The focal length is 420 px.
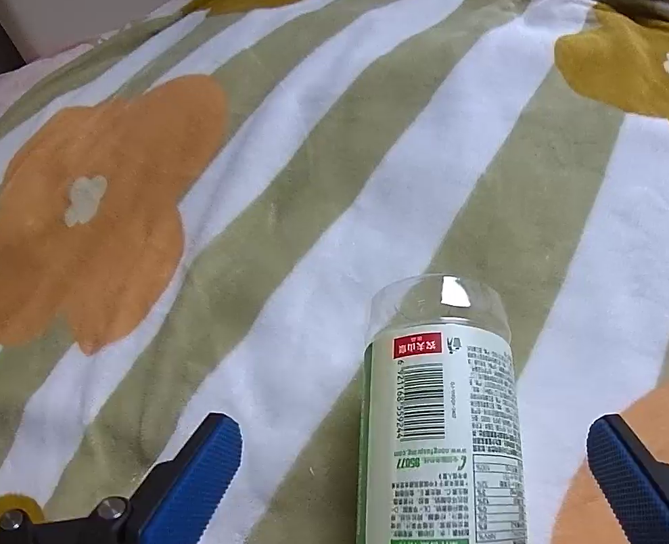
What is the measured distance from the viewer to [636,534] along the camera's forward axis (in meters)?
0.062

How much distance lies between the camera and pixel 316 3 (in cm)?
41.2

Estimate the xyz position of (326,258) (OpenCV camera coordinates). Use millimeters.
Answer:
(-5, -8, 246)

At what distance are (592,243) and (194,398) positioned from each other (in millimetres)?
239

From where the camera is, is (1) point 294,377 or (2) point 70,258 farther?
(2) point 70,258

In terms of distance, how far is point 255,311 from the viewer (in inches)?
9.42

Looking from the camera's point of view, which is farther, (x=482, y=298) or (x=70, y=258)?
(x=70, y=258)

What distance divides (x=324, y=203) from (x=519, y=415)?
0.176m

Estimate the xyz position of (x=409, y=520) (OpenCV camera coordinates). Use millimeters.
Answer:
(20, 74, 107)

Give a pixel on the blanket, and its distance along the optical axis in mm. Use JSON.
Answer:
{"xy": [289, 218], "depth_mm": 274}

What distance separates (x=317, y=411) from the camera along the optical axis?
19.6 cm

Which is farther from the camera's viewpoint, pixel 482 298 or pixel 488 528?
pixel 482 298

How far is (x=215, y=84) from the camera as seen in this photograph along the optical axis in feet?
1.125

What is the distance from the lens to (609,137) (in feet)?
0.755

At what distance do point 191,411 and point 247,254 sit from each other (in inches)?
4.08

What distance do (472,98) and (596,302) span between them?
0.581ft

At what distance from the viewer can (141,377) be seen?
240 millimetres

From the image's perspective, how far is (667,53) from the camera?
0.257 metres
